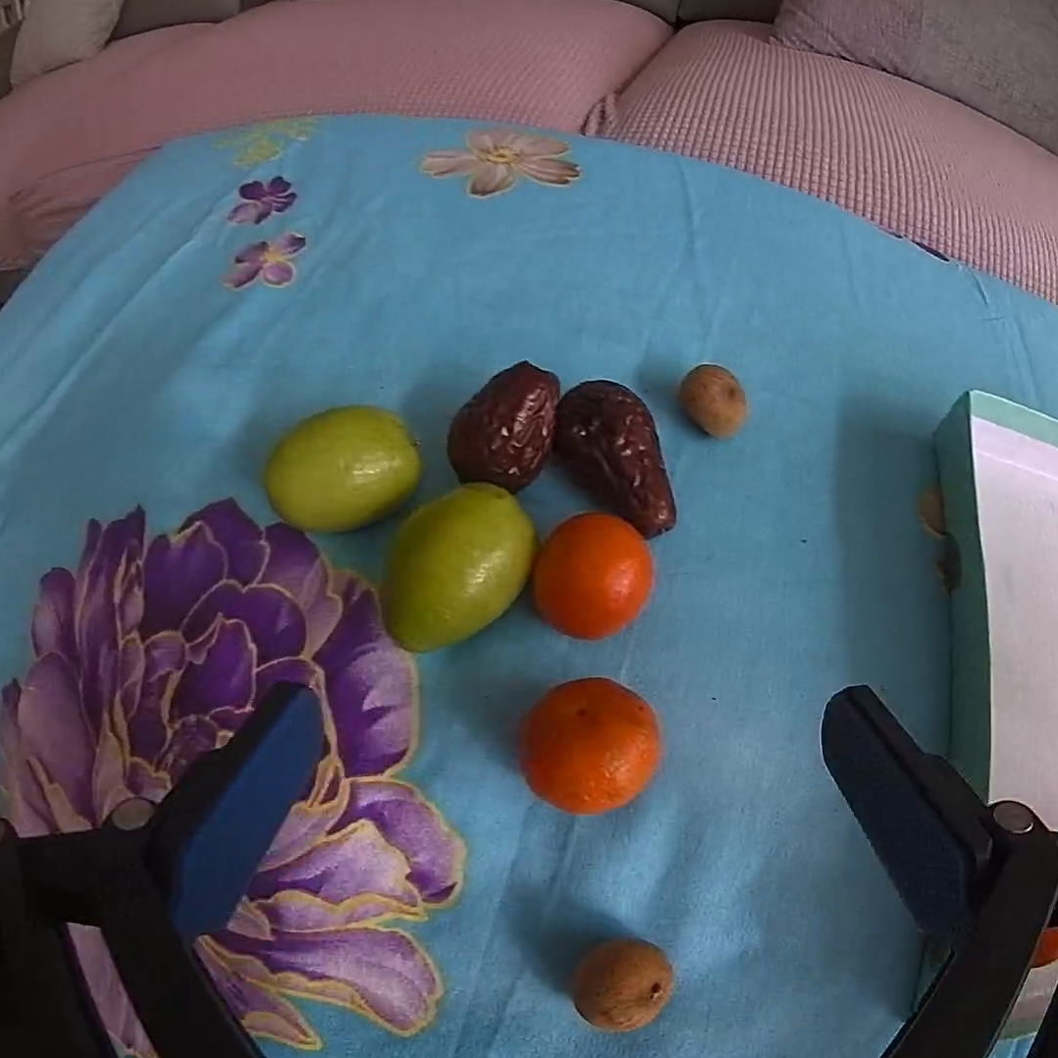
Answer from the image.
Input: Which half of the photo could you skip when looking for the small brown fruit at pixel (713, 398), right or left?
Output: left
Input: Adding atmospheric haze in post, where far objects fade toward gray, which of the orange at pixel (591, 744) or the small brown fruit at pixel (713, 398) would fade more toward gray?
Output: the small brown fruit
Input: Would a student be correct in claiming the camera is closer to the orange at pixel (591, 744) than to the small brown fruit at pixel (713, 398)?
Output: yes
